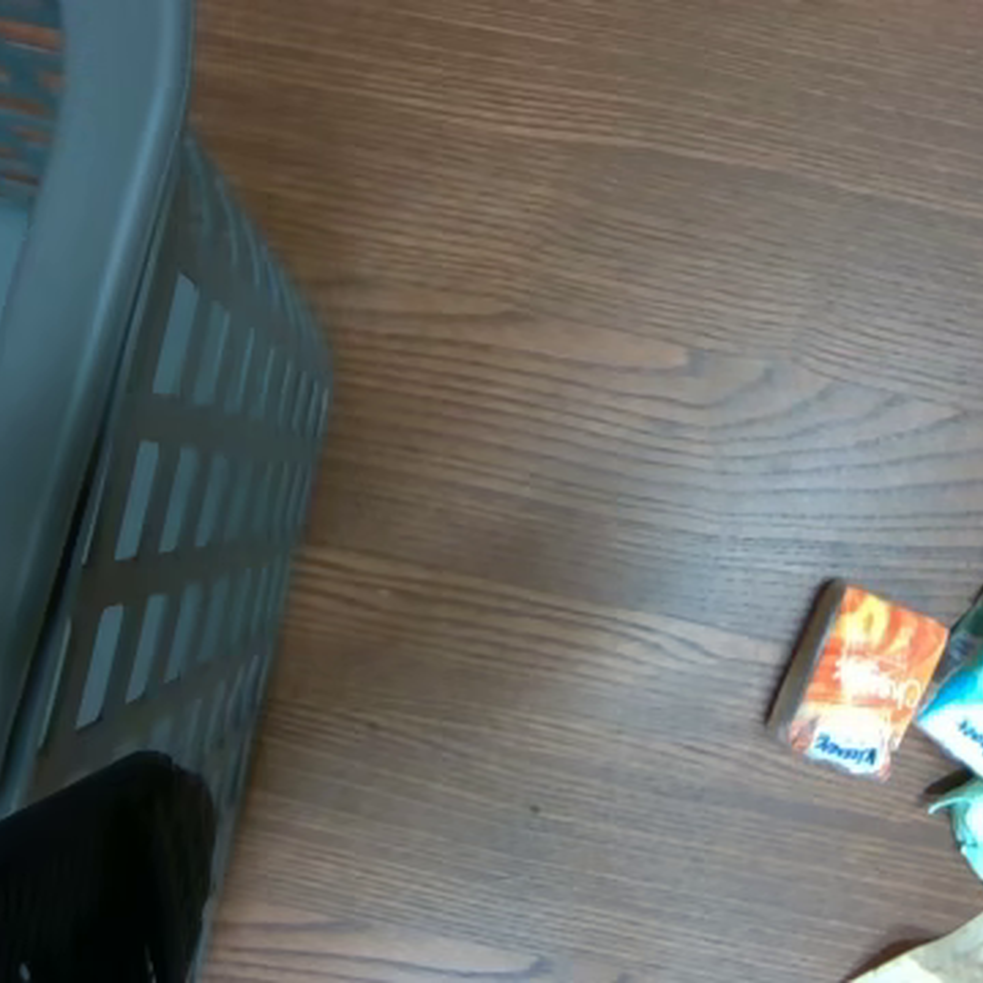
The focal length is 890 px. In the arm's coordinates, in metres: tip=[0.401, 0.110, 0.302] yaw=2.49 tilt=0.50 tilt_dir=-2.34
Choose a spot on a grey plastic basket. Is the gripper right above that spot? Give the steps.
Grey plastic basket: pixel (36, 383)
Going straight down, the gripper lands at: (576, 597)
Gap right in the picture: about -0.075 m
Gap up in the picture: about 0.049 m
Picture right, in the arm's axes = (cos(yaw), sin(yaw)) = (cos(2.49), sin(2.49)) = (-0.795, 0.606)
Picture up, in the arm's axes = (-sin(yaw), cos(yaw)) = (-0.606, -0.795)
Move = gap right * picture right + gap up * picture up = -0.075 * (-0.795, 0.606) + 0.049 * (-0.606, -0.795) = (0.030, -0.084) m
Target = tip + move = (0.401, 0.110) + (0.030, -0.084) = (0.431, 0.026) m
Length of the move = sqrt(0.030^2 + (-0.084)^2) = 0.089 m
Lined up (within 0.02 m)? 0.089 >= 0.02, so no
